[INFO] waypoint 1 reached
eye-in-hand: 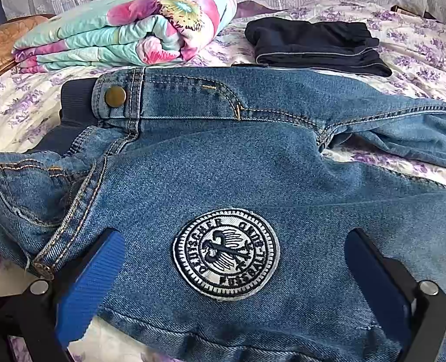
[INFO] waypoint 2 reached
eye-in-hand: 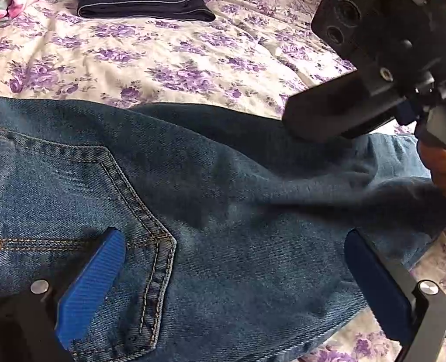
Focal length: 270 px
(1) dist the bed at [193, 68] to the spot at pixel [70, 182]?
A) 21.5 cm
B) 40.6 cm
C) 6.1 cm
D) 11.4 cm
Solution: A
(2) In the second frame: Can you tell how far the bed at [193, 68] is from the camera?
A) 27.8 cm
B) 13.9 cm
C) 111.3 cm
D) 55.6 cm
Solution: A
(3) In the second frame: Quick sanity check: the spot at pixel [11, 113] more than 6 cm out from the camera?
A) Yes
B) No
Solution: A
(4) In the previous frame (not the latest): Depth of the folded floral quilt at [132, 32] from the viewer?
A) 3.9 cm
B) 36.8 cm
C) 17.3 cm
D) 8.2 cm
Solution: B
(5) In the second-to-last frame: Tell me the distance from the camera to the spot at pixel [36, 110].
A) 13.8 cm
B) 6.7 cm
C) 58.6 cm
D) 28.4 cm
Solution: D
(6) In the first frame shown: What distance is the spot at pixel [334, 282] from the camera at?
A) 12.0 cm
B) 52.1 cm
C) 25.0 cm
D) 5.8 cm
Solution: A
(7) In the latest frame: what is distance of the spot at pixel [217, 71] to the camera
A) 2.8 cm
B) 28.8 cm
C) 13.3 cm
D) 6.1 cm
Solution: B
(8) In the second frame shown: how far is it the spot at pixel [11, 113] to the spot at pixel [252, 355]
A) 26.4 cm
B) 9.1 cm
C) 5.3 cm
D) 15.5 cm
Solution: D
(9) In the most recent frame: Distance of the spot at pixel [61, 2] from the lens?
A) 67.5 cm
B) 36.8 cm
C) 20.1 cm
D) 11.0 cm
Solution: B
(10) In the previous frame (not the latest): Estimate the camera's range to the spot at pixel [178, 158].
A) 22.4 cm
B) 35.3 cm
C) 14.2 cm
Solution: C
